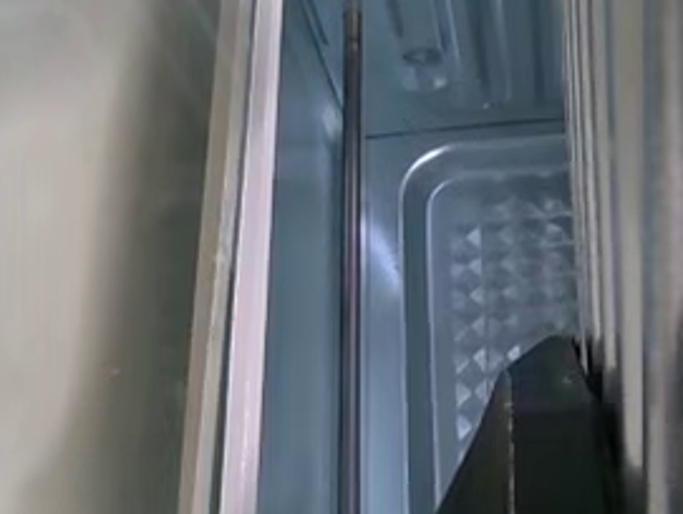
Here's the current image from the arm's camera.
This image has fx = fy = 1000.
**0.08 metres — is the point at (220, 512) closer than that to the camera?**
no

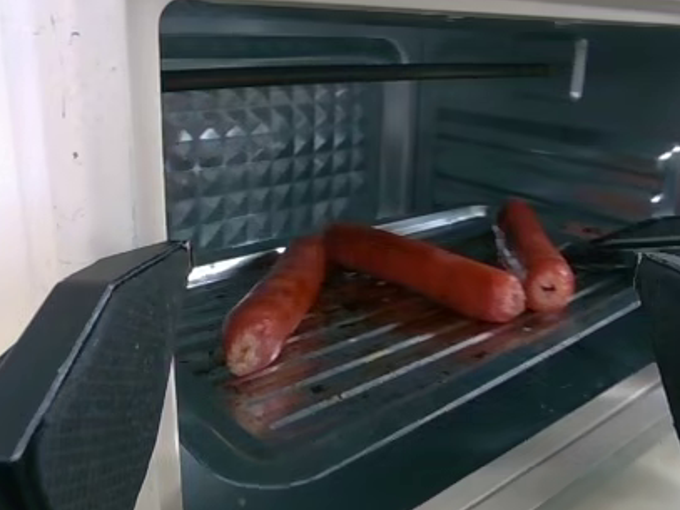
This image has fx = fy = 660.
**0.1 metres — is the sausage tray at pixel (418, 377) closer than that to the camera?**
no

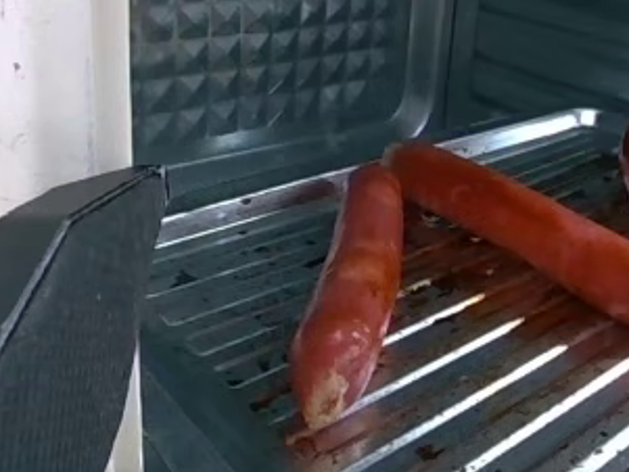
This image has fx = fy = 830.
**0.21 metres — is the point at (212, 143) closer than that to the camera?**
no

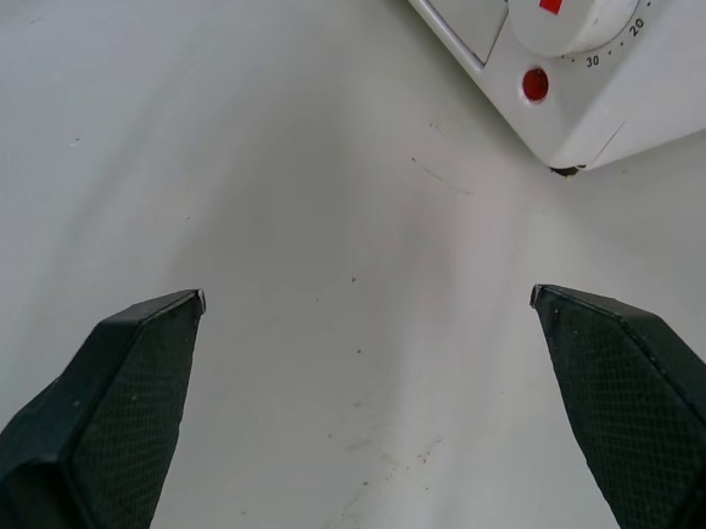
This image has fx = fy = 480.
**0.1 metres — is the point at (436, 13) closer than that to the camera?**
no

